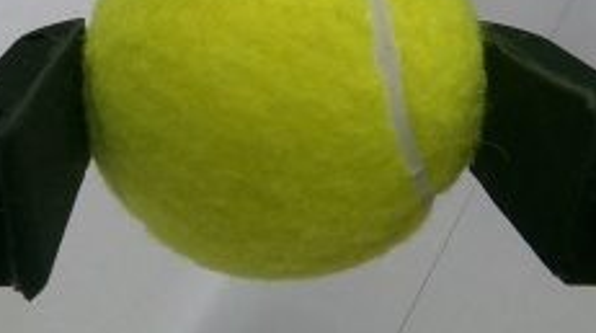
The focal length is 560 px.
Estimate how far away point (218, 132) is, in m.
0.083
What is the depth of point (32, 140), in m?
0.081
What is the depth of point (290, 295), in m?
0.212
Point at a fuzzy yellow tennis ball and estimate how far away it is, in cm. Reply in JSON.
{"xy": [285, 76], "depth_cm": 7.9}
